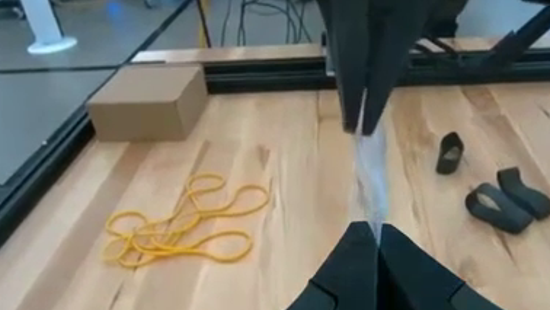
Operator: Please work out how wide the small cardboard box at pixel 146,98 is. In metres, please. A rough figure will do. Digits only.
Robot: 0.14
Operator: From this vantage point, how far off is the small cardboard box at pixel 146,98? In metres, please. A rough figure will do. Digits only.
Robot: 0.52
